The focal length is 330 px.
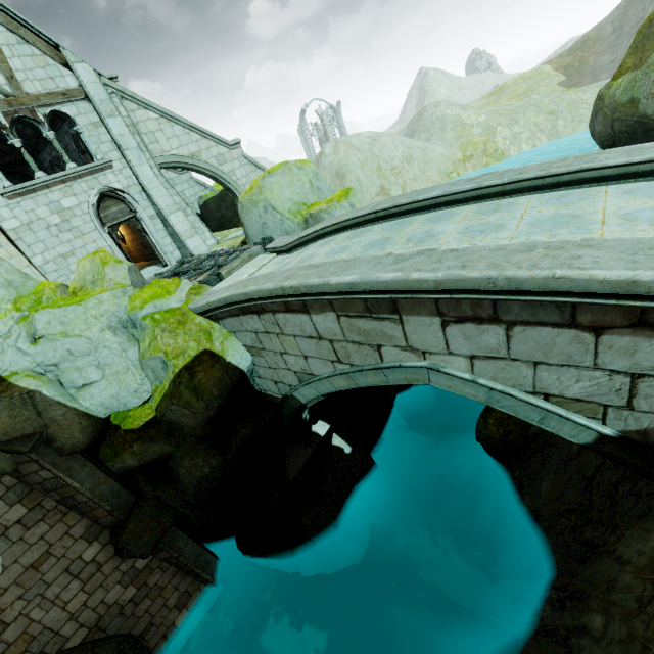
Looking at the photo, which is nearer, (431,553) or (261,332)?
(261,332)

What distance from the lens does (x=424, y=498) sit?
1177 cm

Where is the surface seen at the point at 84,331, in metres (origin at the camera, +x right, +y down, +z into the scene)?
(-5.13, 0.10, 6.91)

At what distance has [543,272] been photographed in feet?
9.41

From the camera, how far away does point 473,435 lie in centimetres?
1238

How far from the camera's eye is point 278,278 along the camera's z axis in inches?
212

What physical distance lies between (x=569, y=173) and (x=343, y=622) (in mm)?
12905

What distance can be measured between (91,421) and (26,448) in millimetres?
1146

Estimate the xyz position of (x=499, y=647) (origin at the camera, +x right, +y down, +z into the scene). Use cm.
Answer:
(375, 698, 712)

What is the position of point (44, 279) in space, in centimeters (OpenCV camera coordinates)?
(-842, -142, 975)

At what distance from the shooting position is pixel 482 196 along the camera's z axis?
18.7 feet

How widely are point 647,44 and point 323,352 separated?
891 cm

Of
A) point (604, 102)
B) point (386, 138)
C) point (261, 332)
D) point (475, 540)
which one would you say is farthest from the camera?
point (386, 138)

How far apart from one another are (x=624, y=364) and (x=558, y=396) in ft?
2.54

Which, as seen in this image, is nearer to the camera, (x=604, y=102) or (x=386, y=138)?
(x=604, y=102)

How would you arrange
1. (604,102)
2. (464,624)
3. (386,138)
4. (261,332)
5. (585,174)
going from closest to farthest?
(585,174) < (261,332) < (604,102) < (464,624) < (386,138)

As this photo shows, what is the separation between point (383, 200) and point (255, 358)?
14.8 feet

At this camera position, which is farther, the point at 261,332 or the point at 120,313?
the point at 120,313

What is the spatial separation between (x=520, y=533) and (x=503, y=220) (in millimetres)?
8796

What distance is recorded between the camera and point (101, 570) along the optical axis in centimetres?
815

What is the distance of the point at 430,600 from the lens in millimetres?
9820

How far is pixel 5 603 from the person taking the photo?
691cm

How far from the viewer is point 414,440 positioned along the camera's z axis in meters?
13.1
